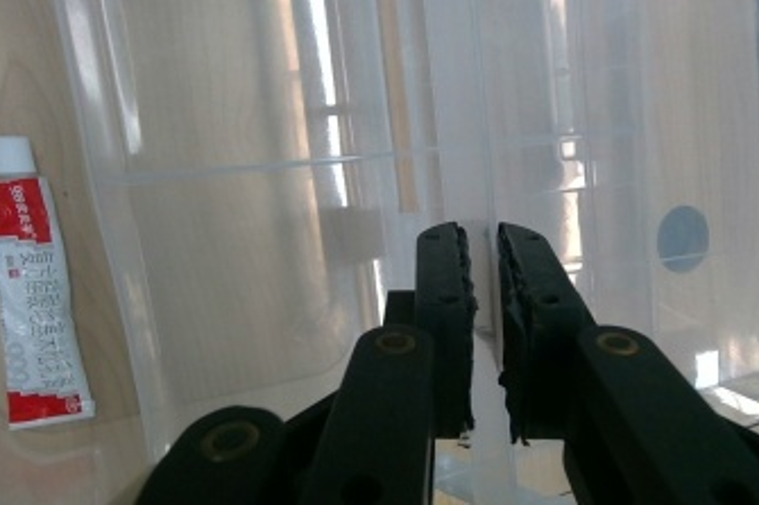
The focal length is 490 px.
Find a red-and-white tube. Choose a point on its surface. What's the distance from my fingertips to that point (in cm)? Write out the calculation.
Where the fingertips would meet: at (475, 270), depth ≈ 11.2 cm
Red-and-white tube: at (32, 302), depth ≈ 19.0 cm
Ahead = object depth − fingertip depth = 19.0 − 11.2 = 7.8 cm
Right of the fingertips ≈ -16.5 cm
Down from the fingertips ≈ 1.8 cm
Distance = √(ahead² + right² + down²) = √(7.8² + (-16.5)² + 1.8²) = 18.3 cm
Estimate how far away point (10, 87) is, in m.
0.192
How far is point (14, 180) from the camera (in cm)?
18.3
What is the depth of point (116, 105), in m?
0.204
